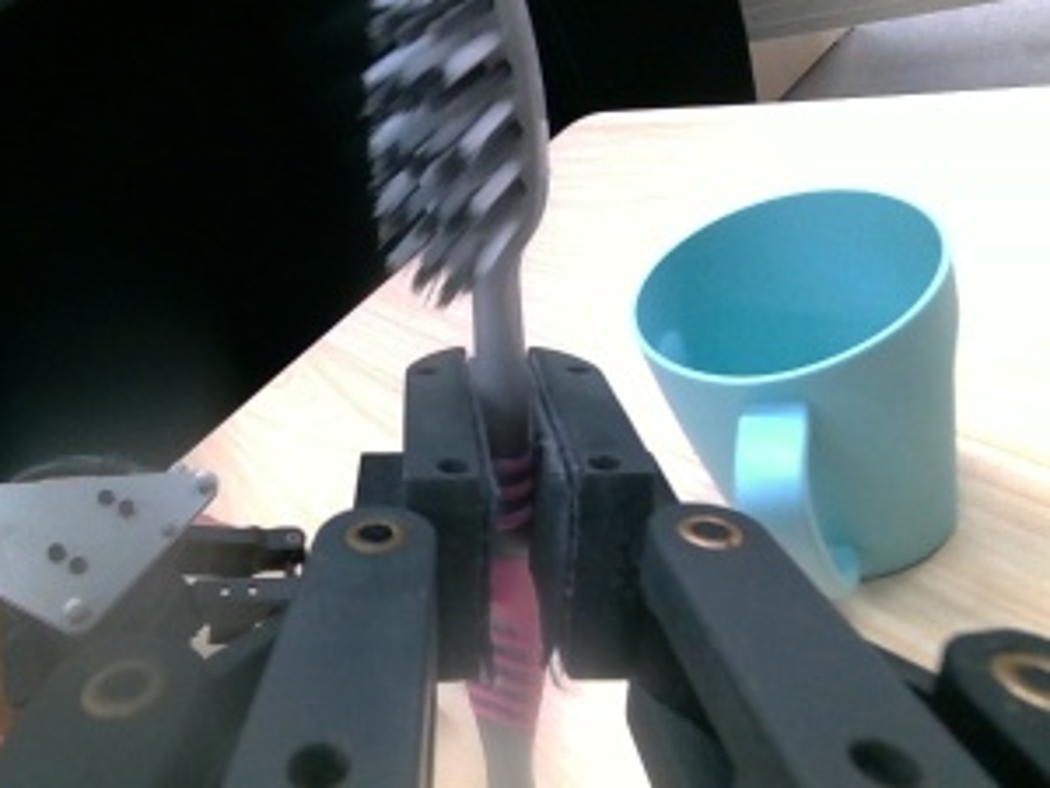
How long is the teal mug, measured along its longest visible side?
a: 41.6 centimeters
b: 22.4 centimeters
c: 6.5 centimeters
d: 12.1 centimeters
d: 12.1 centimeters
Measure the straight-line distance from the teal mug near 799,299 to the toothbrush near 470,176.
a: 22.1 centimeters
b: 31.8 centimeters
a: 22.1 centimeters
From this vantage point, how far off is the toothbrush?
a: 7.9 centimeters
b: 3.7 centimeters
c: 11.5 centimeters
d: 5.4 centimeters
a: 7.9 centimeters
